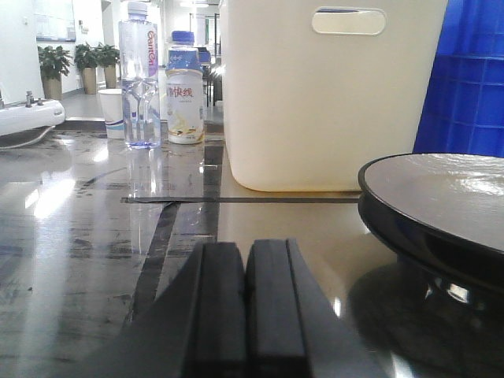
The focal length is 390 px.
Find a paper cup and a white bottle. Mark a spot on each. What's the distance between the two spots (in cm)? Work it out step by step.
Paper cup: at (111, 98), depth ≈ 67.5 cm
White bottle: at (137, 31), depth ≈ 58.5 cm
Gap in the image plane ≈ 10.9 cm
Depth gap = 67.5 − 58.5 = 9.0 cm
Straight-line distance = √(gap in the image plane² + depth gap²) = √(10.9² + 9.0²) = 14.1 cm
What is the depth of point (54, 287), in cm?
27.2
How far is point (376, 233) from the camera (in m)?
0.267
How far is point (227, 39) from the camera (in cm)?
42.9
